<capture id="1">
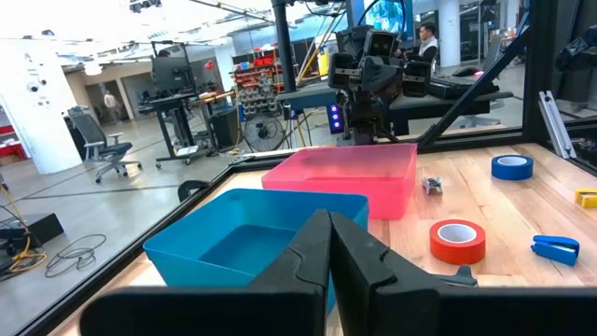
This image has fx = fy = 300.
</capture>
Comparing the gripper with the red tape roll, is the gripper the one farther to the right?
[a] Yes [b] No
b

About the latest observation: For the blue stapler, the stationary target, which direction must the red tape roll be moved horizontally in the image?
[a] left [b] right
b

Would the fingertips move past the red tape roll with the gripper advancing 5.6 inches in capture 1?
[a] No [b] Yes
a

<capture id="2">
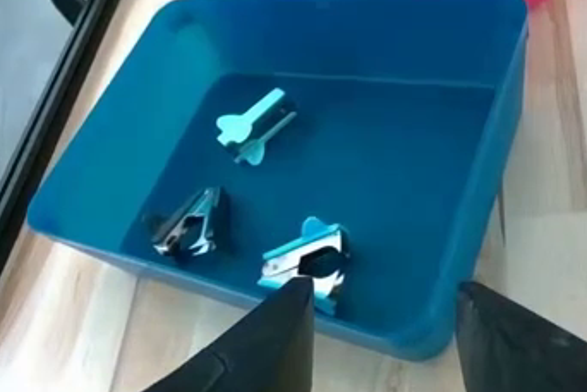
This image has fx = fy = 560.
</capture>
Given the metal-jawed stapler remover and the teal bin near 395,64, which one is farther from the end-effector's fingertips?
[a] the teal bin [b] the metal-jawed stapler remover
a

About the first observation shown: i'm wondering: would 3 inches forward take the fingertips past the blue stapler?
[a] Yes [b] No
b

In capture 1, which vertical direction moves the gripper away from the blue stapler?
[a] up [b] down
a

